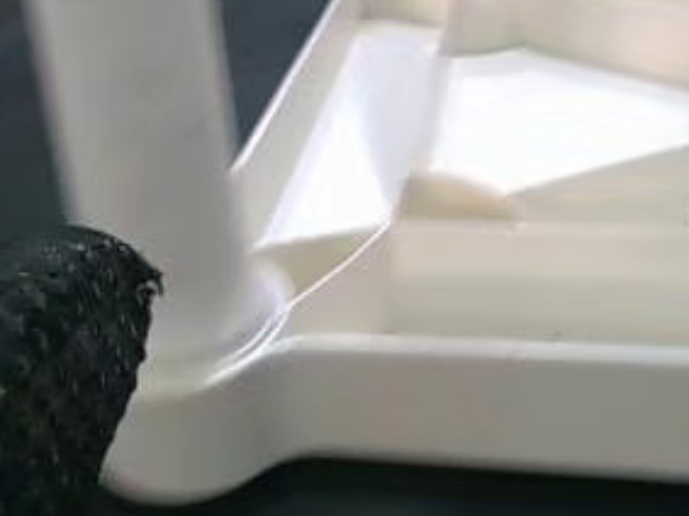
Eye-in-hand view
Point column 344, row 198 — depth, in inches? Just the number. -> 13.0
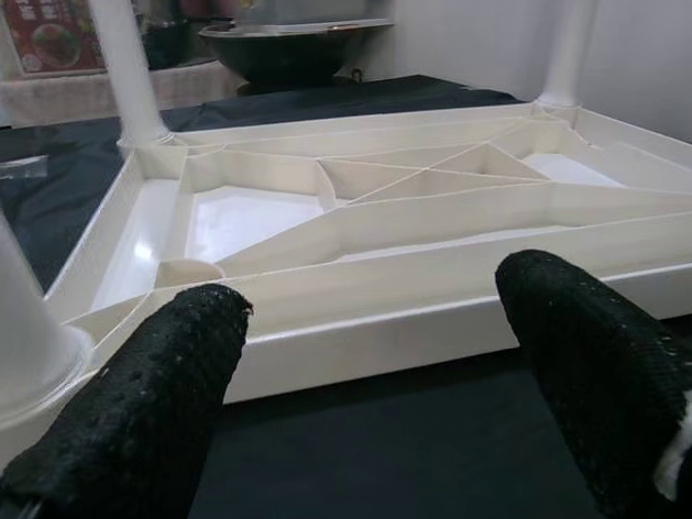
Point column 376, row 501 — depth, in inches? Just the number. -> 6.1
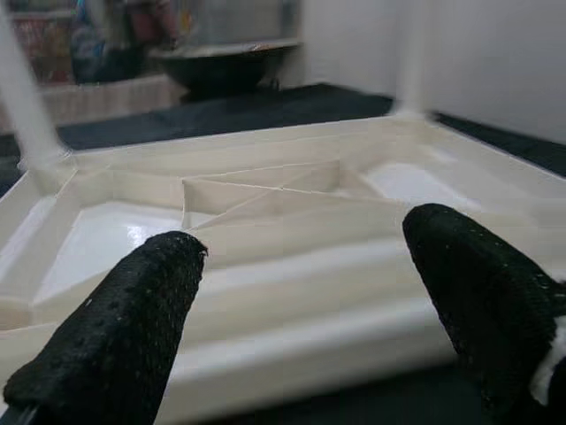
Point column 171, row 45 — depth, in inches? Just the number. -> 37.3
